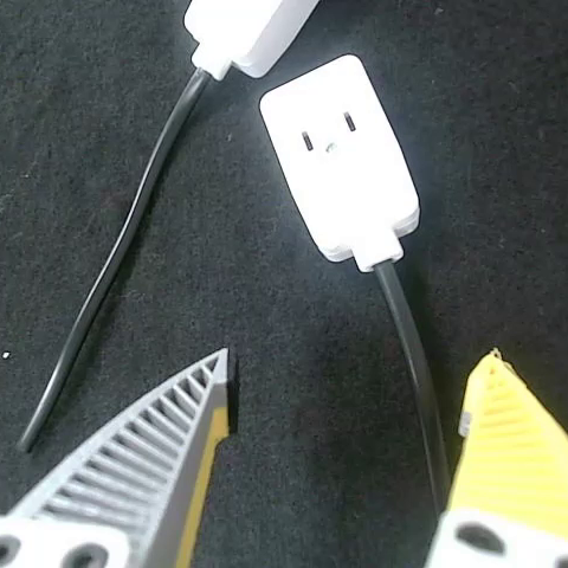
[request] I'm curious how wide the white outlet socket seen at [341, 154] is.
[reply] It measures about 30 millimeters.
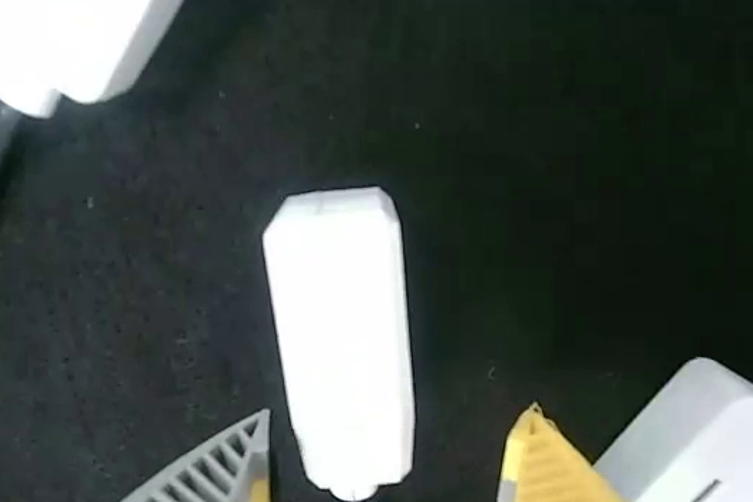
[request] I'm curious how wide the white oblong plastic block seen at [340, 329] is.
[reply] It measures about 21 millimeters.
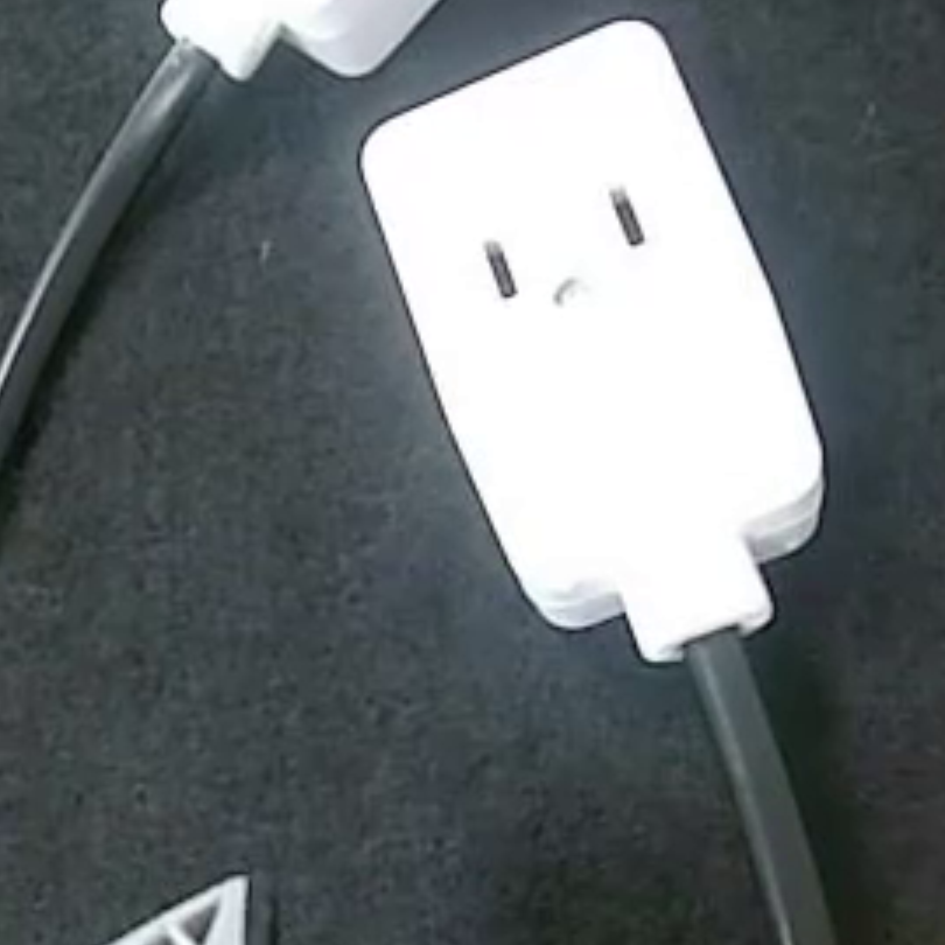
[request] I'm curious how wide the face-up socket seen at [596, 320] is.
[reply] It measures about 30 millimeters.
